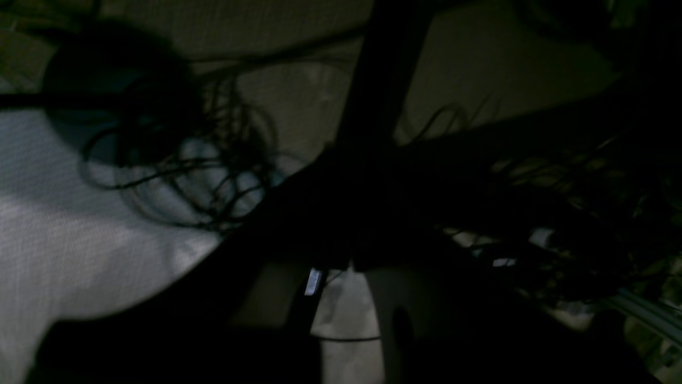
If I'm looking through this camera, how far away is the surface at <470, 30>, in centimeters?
64 centimeters
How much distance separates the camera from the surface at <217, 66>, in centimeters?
59 centimeters
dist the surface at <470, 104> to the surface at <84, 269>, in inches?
37 inches
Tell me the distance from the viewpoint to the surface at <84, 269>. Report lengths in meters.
0.62 meters
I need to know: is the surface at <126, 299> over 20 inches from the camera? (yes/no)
yes
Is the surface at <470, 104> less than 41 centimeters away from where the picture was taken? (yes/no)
no
